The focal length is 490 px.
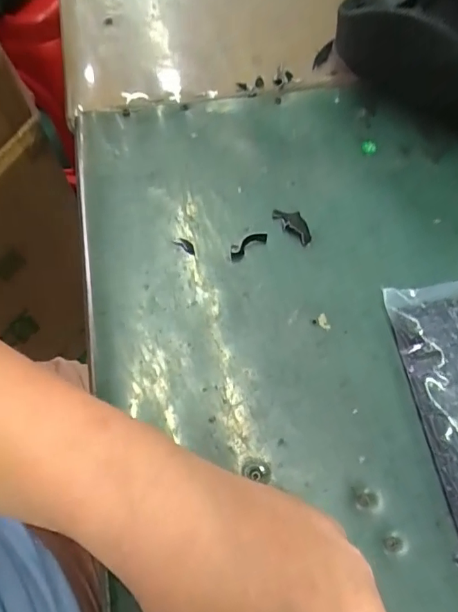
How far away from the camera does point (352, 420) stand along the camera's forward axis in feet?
0.920

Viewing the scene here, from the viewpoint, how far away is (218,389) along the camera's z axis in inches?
11.17

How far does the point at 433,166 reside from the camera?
344 millimetres

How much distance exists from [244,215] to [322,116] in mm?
100

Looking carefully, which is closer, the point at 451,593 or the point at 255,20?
the point at 451,593

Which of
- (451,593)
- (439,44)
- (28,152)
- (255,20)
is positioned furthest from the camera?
(28,152)

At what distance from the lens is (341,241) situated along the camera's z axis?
323mm

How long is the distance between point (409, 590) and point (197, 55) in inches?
15.07

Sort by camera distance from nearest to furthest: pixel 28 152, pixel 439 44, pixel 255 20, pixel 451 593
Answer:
pixel 451 593 < pixel 439 44 < pixel 255 20 < pixel 28 152

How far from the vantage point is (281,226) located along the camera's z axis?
32.3 centimetres

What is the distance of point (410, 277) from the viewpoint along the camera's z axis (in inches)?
12.31

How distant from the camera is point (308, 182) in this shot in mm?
337

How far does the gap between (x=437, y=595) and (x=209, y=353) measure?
0.174 meters

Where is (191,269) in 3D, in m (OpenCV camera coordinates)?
(-0.024, -0.023, 0.310)

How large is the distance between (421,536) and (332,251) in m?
0.173

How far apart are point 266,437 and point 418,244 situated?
160mm

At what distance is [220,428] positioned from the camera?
0.277m

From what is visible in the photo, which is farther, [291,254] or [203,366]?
[291,254]

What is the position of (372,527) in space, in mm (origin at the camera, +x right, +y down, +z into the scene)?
(77, 118, 261)

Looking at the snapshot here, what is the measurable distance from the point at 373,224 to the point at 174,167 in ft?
0.462

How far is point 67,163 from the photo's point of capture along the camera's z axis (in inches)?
22.69

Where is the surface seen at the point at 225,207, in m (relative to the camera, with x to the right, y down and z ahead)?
(-0.002, -0.066, 0.329)

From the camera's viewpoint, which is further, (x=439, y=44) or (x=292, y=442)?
(x=439, y=44)
